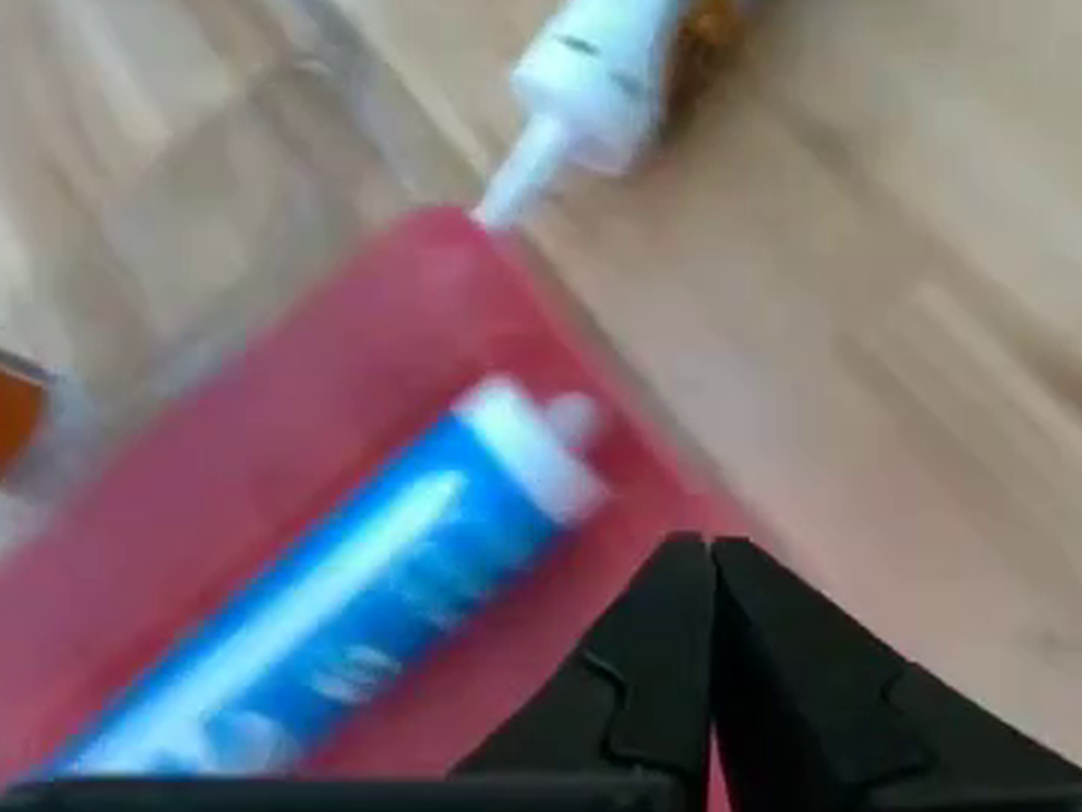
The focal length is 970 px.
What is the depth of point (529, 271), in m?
0.347
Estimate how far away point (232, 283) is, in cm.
38.0
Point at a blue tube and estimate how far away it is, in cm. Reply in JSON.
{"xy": [472, 501], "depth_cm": 27.5}
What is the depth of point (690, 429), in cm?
31.4
